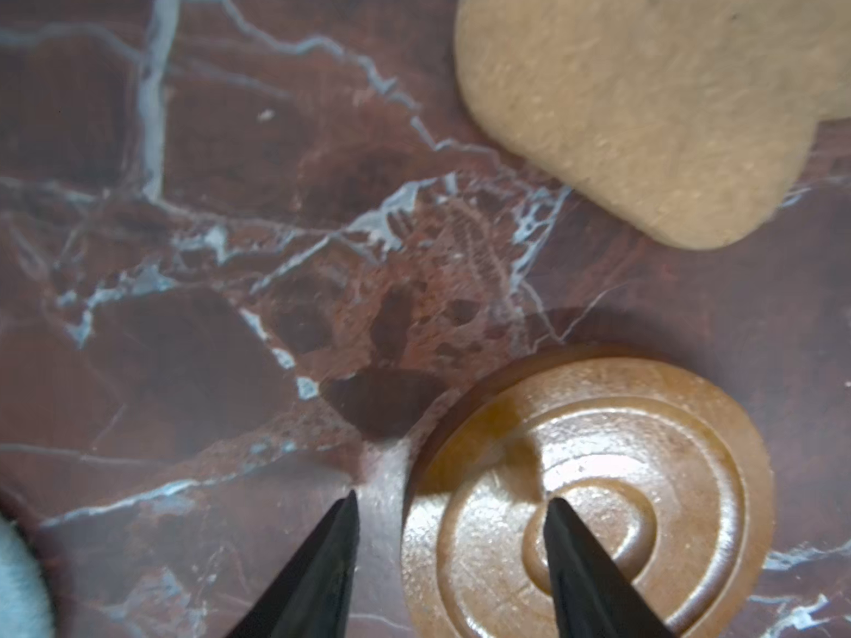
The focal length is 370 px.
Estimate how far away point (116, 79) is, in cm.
8.0
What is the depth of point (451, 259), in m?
0.09
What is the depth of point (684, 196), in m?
0.09
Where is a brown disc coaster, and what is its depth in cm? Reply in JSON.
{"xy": [638, 465], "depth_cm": 10.5}
